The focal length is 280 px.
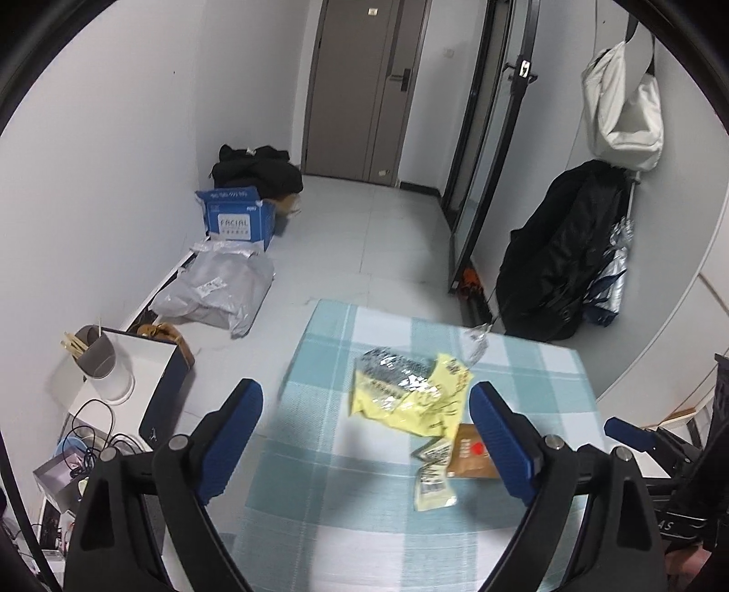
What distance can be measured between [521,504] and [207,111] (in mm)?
1386

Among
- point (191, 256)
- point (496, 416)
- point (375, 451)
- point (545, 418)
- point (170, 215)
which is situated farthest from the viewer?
point (191, 256)

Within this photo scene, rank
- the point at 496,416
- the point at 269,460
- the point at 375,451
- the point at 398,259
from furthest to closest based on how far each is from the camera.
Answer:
the point at 398,259 → the point at 375,451 → the point at 269,460 → the point at 496,416

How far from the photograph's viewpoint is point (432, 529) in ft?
0.599

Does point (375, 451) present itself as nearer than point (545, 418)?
Yes

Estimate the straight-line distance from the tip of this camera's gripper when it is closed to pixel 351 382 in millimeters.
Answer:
163

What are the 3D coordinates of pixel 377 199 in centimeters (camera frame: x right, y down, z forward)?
(10.1, -79.8, 190.5)

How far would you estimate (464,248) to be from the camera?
0.985 m

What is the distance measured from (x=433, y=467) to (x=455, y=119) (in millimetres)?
2328

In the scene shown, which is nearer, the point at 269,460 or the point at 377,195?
the point at 269,460

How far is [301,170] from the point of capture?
7.068 ft

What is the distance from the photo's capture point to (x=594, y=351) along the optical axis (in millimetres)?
446

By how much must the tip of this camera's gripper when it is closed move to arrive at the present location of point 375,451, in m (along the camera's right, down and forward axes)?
(0.011, 0.095, 0.105)

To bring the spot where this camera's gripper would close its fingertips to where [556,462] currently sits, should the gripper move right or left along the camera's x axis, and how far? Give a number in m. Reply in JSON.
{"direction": "right", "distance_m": 0.050}

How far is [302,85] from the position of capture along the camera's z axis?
161.8 centimetres

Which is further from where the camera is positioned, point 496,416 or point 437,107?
point 437,107

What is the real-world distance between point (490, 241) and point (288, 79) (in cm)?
174.1

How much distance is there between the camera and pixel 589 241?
1.242 ft

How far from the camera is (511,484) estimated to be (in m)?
0.060

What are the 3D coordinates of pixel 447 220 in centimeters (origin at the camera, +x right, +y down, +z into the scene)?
(57.3, -62.0, 180.2)

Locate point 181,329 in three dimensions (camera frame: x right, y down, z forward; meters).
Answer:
(-0.600, 0.064, 0.781)

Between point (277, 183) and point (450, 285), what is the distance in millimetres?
807

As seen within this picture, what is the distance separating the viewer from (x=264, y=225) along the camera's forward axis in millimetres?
1100

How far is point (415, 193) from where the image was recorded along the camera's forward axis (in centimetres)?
215.9

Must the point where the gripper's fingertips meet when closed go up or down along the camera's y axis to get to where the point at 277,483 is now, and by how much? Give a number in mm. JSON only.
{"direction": "down", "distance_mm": 112}

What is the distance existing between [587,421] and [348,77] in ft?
7.850

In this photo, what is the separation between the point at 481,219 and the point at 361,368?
2.705 ft
